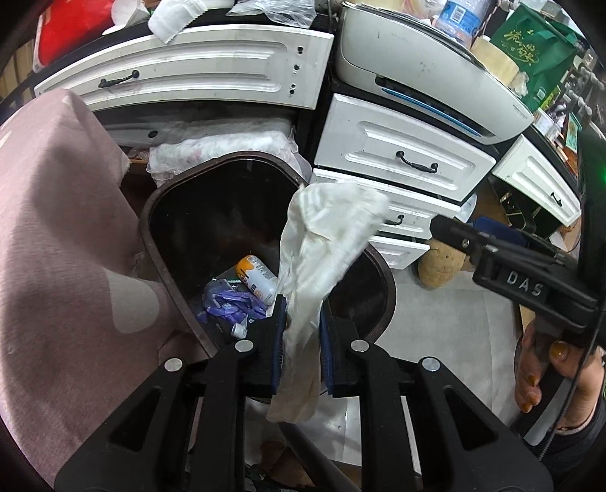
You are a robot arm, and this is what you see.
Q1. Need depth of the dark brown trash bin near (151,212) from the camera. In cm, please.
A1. 23 centimeters.

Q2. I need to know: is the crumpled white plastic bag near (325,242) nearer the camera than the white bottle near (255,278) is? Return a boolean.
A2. True

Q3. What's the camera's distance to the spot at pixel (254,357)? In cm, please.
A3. 7 centimeters.

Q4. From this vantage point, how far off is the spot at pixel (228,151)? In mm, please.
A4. 408 millimeters.

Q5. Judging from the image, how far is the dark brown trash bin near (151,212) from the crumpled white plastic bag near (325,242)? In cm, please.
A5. 23 centimeters.

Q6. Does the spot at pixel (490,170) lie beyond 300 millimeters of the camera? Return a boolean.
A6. True

